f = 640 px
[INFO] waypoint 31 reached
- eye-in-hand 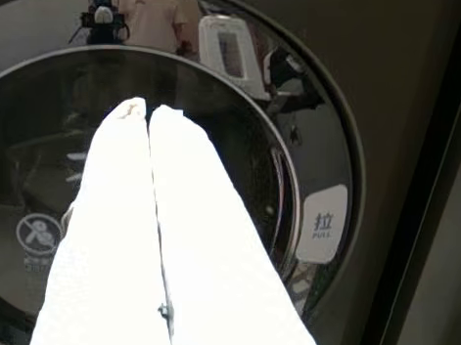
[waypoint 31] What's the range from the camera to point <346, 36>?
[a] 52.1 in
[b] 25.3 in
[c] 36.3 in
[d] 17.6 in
b
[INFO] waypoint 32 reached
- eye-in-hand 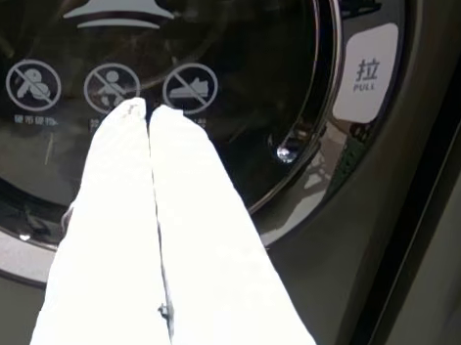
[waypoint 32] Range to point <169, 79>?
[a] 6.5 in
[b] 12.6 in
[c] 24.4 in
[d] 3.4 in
c
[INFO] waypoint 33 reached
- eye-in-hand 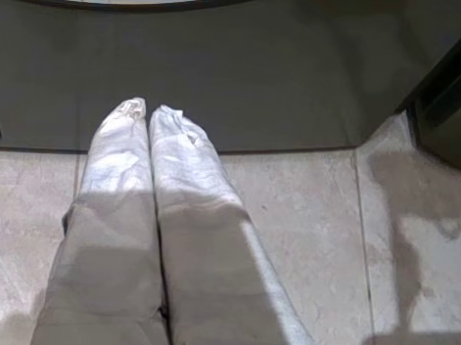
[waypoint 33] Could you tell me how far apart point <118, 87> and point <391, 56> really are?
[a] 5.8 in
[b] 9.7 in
b
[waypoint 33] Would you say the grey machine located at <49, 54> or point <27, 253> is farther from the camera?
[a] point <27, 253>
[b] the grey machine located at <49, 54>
a
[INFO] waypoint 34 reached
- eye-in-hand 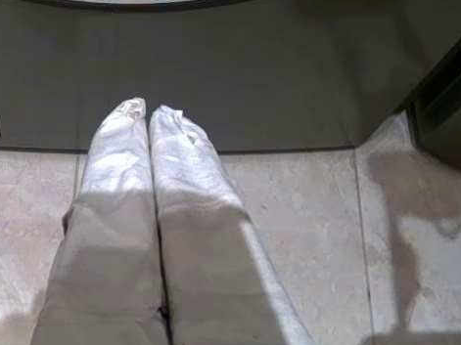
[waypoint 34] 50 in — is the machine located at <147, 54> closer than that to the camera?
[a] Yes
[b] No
a
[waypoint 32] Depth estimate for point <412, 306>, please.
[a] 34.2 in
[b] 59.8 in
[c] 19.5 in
a
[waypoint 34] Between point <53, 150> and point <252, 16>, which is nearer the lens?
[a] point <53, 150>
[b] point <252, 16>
b
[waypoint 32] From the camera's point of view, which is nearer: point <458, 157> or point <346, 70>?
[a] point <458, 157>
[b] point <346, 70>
b
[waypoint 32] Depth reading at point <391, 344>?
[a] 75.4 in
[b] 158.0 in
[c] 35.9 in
c
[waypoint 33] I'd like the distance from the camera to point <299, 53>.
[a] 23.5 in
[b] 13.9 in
a
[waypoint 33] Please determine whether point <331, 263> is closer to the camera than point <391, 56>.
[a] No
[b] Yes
a
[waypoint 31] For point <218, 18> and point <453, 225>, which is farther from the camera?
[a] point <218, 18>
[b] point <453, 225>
b
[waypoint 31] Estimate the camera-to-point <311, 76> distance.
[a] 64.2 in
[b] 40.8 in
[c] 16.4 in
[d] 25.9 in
d
